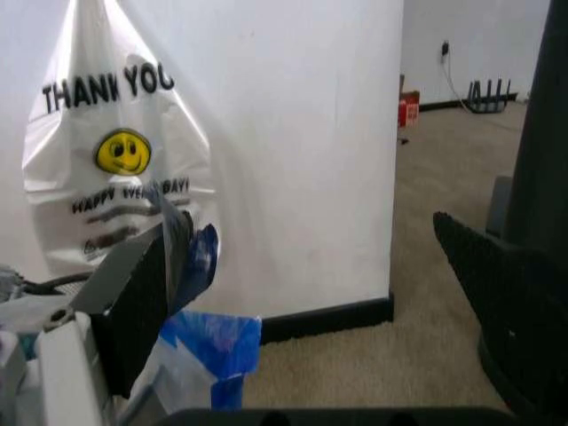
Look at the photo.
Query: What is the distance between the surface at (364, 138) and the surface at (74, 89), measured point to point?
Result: 49.0 cm
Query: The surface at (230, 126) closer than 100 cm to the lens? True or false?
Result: true
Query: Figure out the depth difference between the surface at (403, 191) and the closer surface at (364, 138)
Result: 69.7 cm
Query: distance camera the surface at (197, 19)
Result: 46.7 cm
